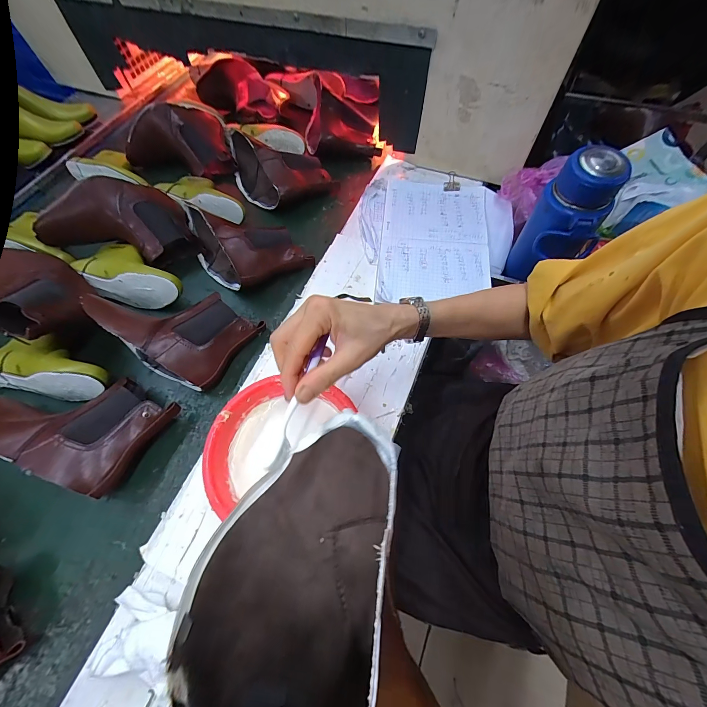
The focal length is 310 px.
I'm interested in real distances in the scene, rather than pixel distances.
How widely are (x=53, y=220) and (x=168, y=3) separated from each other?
51.9 cm

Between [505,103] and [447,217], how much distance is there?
21.0 centimetres

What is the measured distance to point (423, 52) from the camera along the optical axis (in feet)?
1.836

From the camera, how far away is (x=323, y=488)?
25.6 centimetres

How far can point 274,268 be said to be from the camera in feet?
1.919

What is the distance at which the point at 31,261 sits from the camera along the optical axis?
0.553 meters

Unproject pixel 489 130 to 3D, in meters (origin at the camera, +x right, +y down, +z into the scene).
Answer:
(0.261, -0.429, 0.600)

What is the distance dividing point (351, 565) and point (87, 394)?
522mm

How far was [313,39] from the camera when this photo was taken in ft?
1.976

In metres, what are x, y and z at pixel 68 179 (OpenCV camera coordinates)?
(-0.713, -0.435, 0.781)

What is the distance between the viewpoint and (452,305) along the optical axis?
0.344 m

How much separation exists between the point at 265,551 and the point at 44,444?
383 mm

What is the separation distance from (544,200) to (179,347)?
1.988 feet

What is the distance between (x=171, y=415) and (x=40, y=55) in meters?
1.199

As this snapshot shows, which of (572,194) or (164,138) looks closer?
(572,194)

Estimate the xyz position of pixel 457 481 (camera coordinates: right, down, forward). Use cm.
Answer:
(13.0, 16.1, 39.2)

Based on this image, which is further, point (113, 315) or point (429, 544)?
point (113, 315)

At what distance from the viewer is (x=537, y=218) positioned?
0.506 m

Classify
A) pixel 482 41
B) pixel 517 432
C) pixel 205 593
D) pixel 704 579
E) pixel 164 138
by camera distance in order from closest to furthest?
pixel 704 579, pixel 205 593, pixel 517 432, pixel 482 41, pixel 164 138

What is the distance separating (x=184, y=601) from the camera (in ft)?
0.595

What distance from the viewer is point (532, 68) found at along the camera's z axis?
1.646ft

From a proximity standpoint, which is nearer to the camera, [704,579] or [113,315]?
[704,579]

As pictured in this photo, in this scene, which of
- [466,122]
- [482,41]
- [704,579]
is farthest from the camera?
[466,122]
